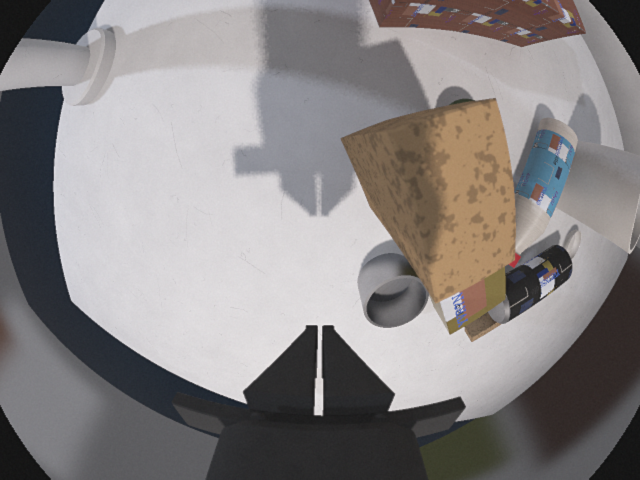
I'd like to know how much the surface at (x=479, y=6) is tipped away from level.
About 90 degrees.
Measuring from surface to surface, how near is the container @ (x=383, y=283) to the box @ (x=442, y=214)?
About 4 cm.
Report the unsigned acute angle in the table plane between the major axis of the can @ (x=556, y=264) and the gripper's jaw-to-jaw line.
About 21 degrees.
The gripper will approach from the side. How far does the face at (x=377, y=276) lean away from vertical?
About 0 degrees.
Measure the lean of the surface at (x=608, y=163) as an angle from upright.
About 1 degree.
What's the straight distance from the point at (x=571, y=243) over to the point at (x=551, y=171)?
About 22 cm.
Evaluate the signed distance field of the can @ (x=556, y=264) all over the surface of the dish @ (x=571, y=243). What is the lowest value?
About 4 cm.
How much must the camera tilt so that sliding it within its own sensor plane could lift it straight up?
About 65 degrees.
